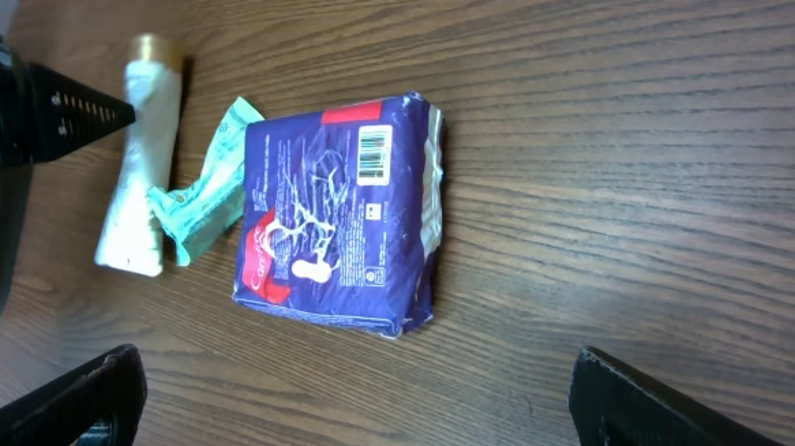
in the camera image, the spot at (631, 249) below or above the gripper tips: above
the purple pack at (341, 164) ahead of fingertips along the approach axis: 16.4 centimeters
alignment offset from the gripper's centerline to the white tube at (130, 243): 19.1 centimeters to the left, then 11.0 centimeters down
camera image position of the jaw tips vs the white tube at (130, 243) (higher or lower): lower
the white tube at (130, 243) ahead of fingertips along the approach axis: 25.3 centimeters
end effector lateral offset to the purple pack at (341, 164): 0.8 centimeters to the left
